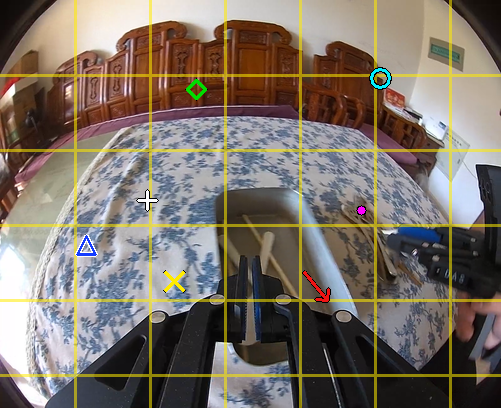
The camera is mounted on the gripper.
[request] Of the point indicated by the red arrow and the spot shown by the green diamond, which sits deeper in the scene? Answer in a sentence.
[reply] Comparing the spot shown by the green diamond and the point indicated by the red arrow, the more distant object is the spot shown by the green diamond.
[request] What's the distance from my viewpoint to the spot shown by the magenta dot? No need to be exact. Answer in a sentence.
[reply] The distance from the camera to the spot shown by the magenta dot is 0.33 metres.
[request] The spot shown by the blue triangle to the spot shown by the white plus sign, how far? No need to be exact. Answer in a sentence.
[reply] The direct distance between the spot shown by the blue triangle and the spot shown by the white plus sign works out to 0.14 metres.
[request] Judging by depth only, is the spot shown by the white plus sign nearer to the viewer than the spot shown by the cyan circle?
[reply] Yes.
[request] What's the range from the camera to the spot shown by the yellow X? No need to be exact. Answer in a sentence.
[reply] Relative to the camera, the spot shown by the yellow X sits at a depth of 0.21 metres.
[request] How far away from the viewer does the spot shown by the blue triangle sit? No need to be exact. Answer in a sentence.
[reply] In this image, the depth of the spot shown by the blue triangle is roughly 0.22 metres.
